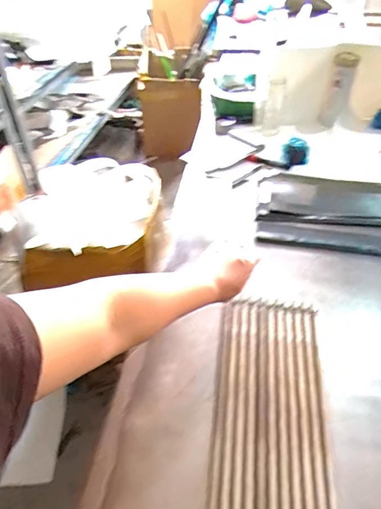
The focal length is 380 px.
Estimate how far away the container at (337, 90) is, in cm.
115.5
